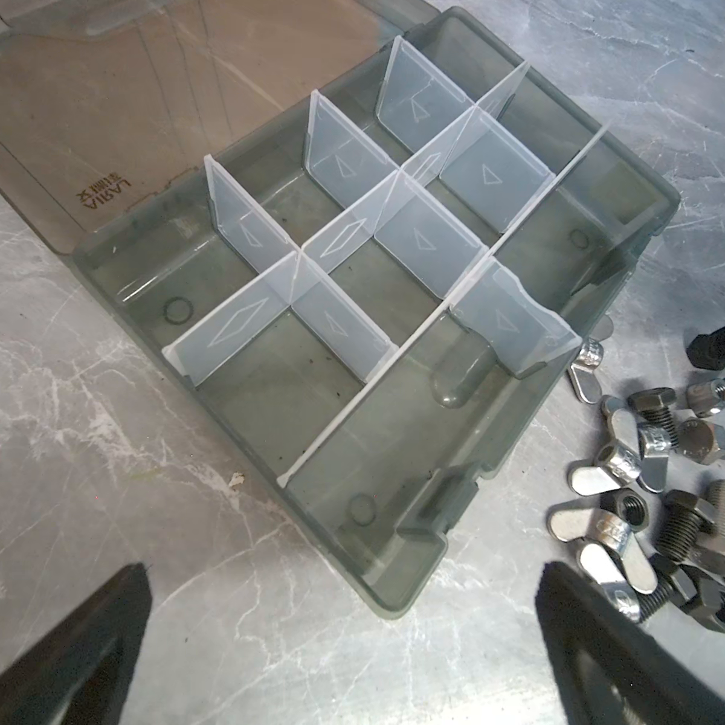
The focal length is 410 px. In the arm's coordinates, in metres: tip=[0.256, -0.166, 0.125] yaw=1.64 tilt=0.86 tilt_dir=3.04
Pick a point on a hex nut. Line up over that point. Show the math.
Hex nut: pixel (620, 502)
Going straight down, the gripper lands at: (295, 559)
Offset right in the image ≈ 0.180 m
Offset up in the image ≈ 0.026 m
Image right, in the arm's axes = (cos(yaw), sin(yaw)) = (cos(1.64), sin(1.64)) = (-0.069, 0.998)
Image up, in the arm's axes = (-sin(yaw), cos(yaw)) = (-0.998, -0.069)
Move = offset right · image right + offset up · image up = 0.180 · (-0.069, 0.998) + 0.026 · (-0.998, -0.069) = (-0.038, 0.178) m
New position = tip + move = (0.256, -0.166) + (-0.038, 0.178) = (0.218, 0.012) m
Length of the move = √((-0.038)² + 0.178²) = 0.182 m
Lined up before the move (within 0.02 m)? 0.182 ≥ 0.02, so no
